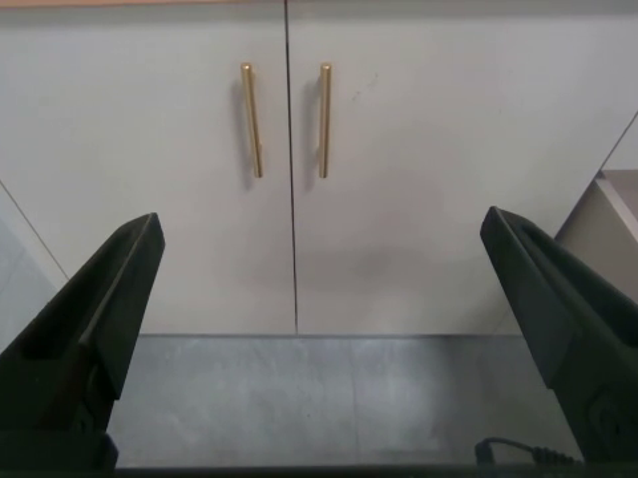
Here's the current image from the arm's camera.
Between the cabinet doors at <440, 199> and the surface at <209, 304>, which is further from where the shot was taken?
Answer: Between the surface at <209, 304> and the cabinet doors at <440, 199>, the one lying at greater depth is the surface at <209, 304>.
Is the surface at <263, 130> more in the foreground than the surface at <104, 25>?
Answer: no
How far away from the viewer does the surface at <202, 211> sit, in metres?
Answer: The camera is separated from the surface at <202, 211> by 0.592 metres.
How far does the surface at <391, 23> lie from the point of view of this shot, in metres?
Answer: Relative to the camera, the surface at <391, 23> sits at a depth of 0.406 metres.
